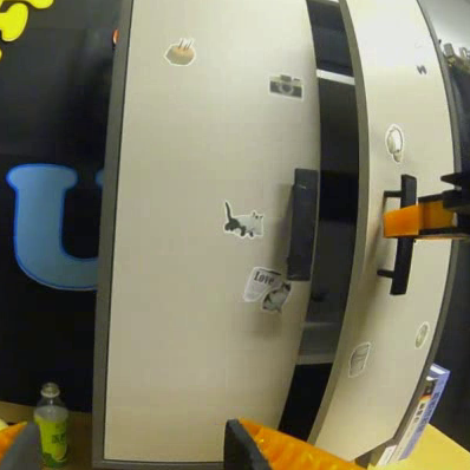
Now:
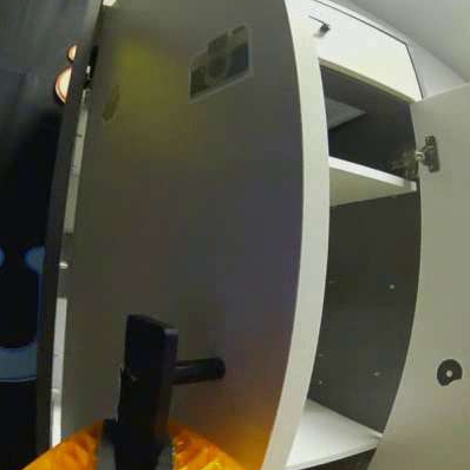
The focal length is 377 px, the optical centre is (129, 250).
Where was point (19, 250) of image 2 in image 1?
[90, 172]
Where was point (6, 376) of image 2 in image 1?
[79, 284]
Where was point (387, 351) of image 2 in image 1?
hidden
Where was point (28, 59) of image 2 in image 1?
[87, 18]
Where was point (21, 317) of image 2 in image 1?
[93, 230]
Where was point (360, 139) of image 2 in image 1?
hidden
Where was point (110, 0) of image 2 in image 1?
out of view
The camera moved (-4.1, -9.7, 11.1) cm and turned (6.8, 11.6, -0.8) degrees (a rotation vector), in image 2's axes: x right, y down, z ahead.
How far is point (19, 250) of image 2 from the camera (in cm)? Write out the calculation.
Match in image 1: (90, 172)
Lens distortion: too large to triangulate
Depth by eye: about 67.7 cm
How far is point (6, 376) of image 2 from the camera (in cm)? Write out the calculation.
Match in image 1: (79, 284)
Lens distortion: too large to triangulate
Depth by eye: about 66.9 cm
